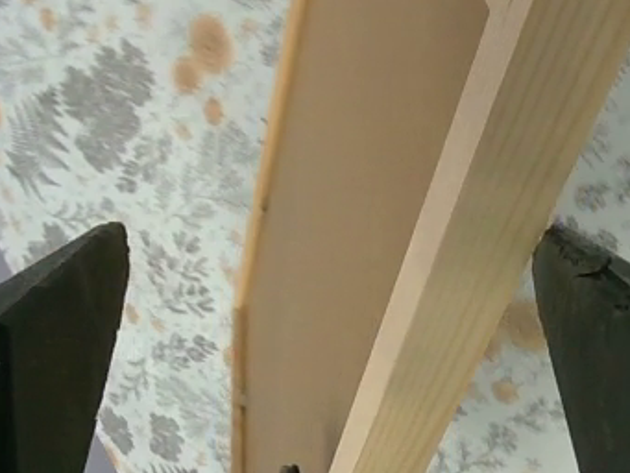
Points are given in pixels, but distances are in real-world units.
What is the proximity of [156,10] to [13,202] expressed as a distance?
36.0 centimetres

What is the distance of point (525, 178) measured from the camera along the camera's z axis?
0.435 ft

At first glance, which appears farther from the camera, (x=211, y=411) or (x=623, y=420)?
(x=211, y=411)

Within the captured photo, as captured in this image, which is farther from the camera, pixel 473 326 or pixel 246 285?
pixel 246 285

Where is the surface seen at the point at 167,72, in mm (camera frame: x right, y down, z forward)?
(-124, -138, 602)

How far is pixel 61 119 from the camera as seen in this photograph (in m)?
0.72

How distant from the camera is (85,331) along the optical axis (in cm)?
12.9

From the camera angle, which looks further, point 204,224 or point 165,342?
point 165,342

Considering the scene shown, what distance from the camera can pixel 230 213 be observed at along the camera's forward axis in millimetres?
615

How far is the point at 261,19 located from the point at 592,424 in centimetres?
44.9

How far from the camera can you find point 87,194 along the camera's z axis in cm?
73.7

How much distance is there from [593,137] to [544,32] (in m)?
0.32

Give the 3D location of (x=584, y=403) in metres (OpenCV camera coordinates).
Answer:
(0.046, 0.028, 0.124)

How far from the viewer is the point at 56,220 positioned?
31.16 inches

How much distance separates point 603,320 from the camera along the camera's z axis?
0.11 metres

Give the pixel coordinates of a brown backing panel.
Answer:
[342,137]

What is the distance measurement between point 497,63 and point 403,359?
0.07m

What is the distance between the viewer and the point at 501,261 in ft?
0.48
